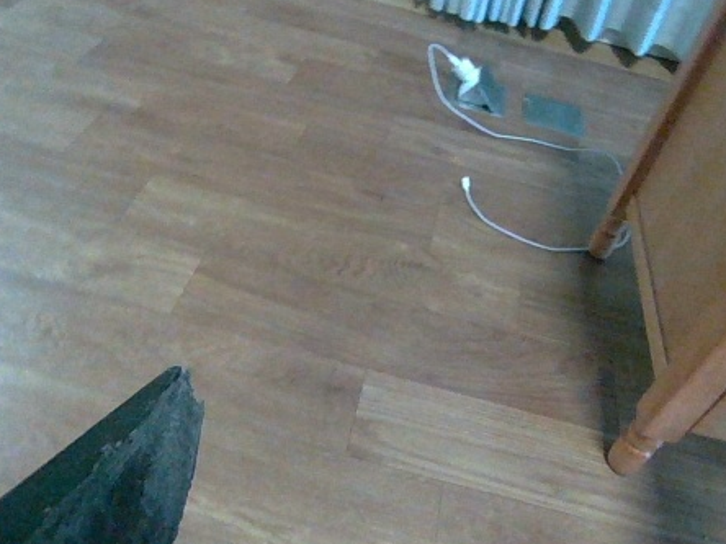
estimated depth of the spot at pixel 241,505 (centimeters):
63.1
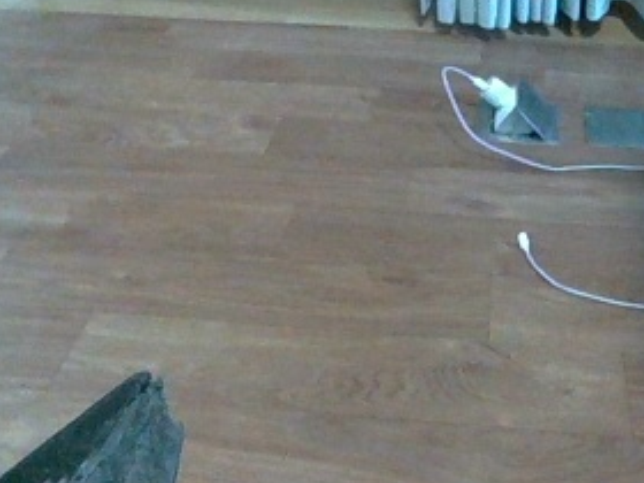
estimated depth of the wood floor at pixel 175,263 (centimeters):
106.2
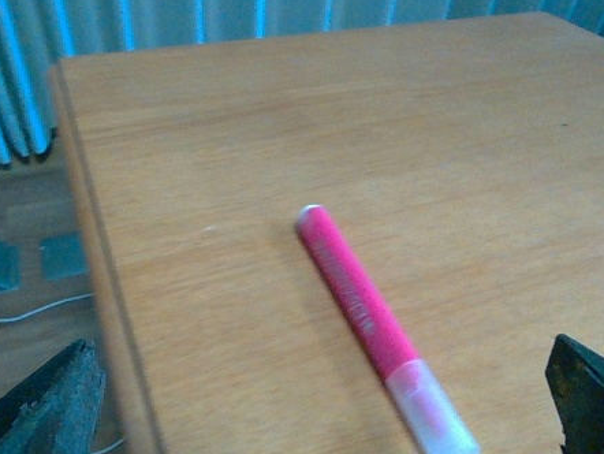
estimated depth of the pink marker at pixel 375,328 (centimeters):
21.2
